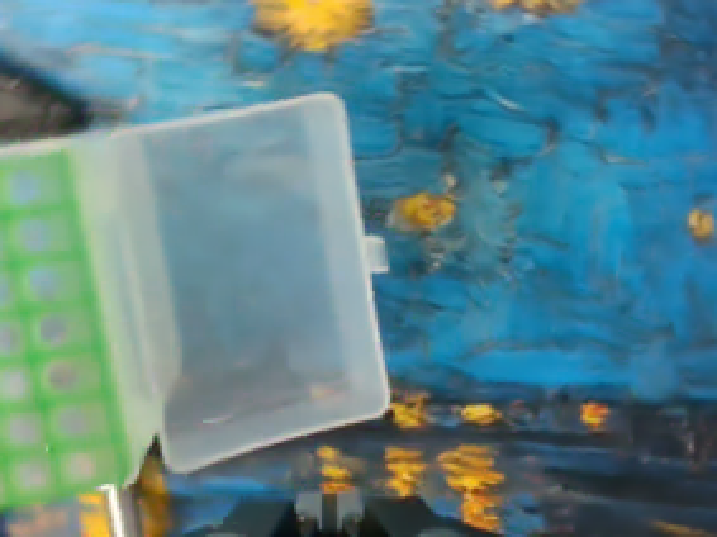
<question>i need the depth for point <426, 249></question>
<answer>52.8cm</answer>
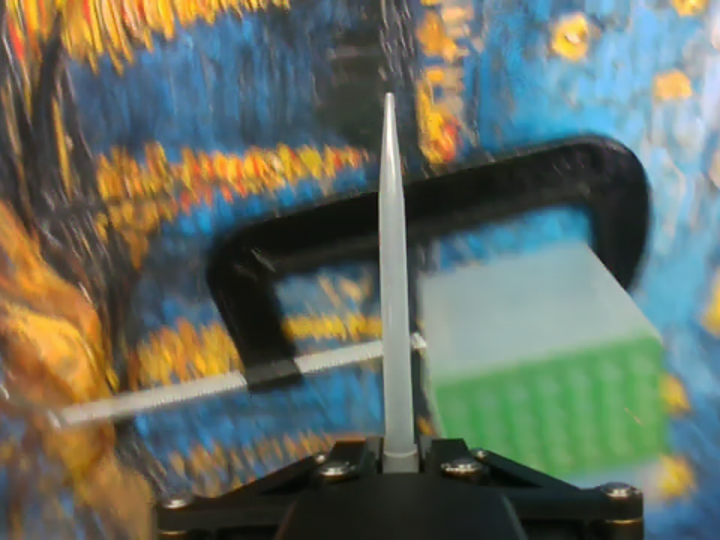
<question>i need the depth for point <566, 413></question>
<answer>36.2cm</answer>
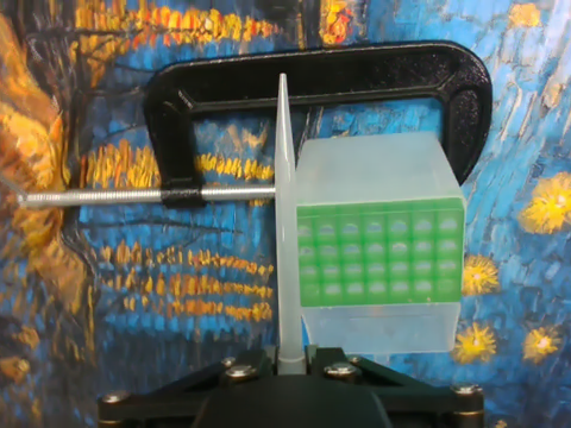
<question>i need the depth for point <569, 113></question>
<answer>45.1cm</answer>
